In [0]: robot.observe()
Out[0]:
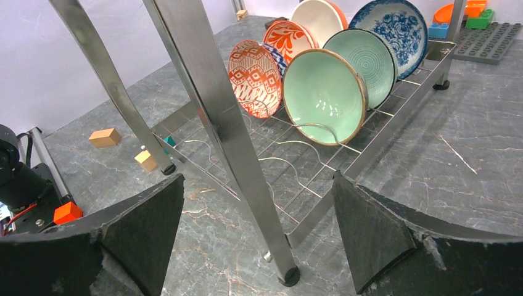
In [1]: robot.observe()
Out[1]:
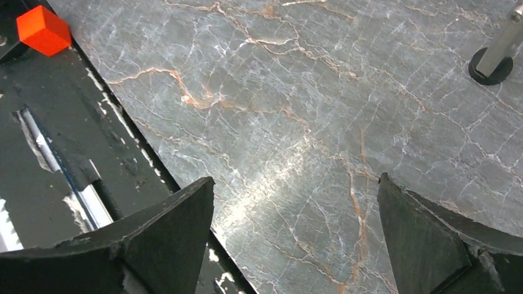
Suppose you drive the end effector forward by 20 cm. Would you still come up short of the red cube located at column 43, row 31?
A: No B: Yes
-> A
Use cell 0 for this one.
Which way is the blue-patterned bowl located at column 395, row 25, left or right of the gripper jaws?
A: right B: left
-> A
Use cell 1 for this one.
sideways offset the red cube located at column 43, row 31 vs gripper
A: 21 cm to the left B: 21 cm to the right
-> A
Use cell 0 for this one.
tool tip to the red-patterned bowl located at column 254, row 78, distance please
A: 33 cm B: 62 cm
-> A
